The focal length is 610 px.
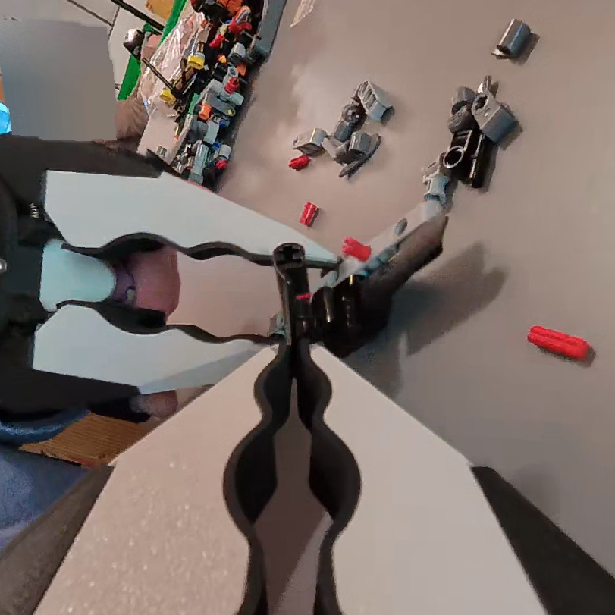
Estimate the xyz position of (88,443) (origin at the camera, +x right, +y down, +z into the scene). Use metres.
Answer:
(-0.317, 0.201, 0.852)

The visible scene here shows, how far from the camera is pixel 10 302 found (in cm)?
21.4

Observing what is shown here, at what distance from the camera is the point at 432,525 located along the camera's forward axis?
0.081 metres

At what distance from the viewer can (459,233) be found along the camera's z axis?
19.6cm

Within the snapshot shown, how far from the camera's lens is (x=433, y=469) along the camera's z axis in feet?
0.301

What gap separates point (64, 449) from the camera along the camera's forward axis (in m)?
0.816

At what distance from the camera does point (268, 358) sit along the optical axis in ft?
0.406

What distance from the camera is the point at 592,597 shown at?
70 mm

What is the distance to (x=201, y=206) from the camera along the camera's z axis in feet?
0.680

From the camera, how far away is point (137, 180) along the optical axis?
0.693 feet
